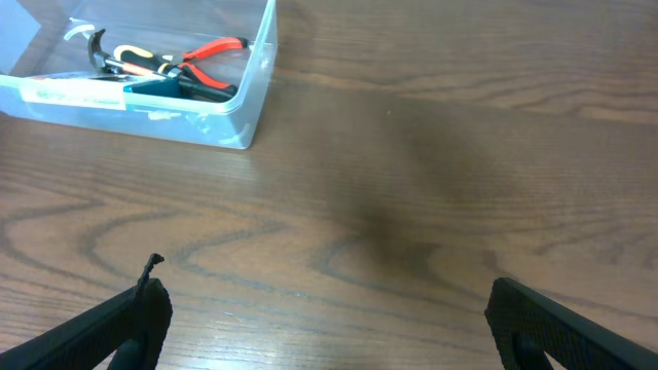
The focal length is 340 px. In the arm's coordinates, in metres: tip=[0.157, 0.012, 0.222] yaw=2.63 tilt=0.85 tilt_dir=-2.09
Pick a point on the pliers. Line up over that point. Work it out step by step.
Pliers: pixel (175, 66)
Where the gripper would land: (323, 325)
Gap right in the image ≈ -0.180 m
Gap up in the image ≈ 0.281 m
Image right, in the arm's axes = (cos(yaw), sin(yaw)) = (cos(2.63), sin(2.63)) = (-0.872, 0.490)
Image up, in the arm's axes = (-sin(yaw), cos(yaw)) = (-0.490, -0.872)
Move = gap right * image right + gap up * image up = -0.180 * (-0.872, 0.490) + 0.281 * (-0.490, -0.872) = (0.019, -0.333) m
Target = tip + move = (0.157, 0.012) + (0.019, -0.333) = (0.176, -0.321) m
Distance to move = sqrt(0.019^2 + (-0.333)^2) = 0.334 m
Lined up before the move (within 0.02 m)? 0.334 >= 0.02, so no
